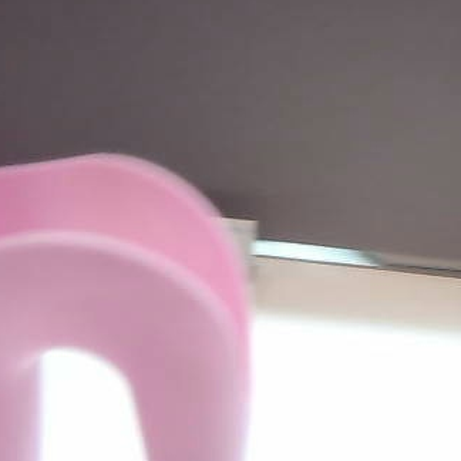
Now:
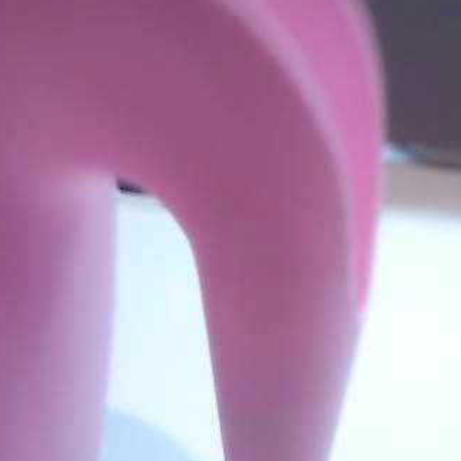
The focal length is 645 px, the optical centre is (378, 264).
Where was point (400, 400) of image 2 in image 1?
out of view
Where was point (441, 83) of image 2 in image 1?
[394, 191]
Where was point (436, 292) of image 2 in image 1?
[387, 431]
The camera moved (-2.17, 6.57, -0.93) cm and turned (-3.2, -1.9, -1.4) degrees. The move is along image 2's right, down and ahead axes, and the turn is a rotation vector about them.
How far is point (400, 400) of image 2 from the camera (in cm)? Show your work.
Match in image 1: out of view, so can't triangulate
Depth ~ 33.4 cm
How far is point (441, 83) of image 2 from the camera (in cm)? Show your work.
Match in image 1: (394, 191)
Lens distortion: small
Without the rotation = (394, 191) rotated by (3.2, 1.9, 1.4) degrees = (418, 155)
Disparity in y = 155 - 83 = 72 px
Pixels from centre = 155 - 264 = -109 px
Depth = (focal length * move down - pixels from centre * move ahead) / disparity = (645 * 6.57 - (-109) * (-0.93)) / 72 = (4237.65 - 101.37) / 72 = 4136.28 / 72 = 57.4 cm
